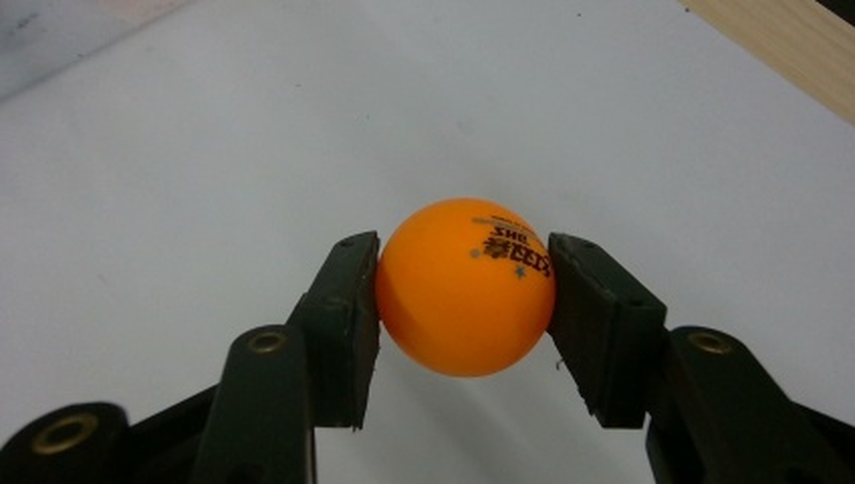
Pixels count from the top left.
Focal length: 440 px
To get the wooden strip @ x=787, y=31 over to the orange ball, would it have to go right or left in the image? left
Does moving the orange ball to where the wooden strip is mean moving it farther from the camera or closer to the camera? farther
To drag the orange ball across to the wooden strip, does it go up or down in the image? up
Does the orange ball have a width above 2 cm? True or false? true
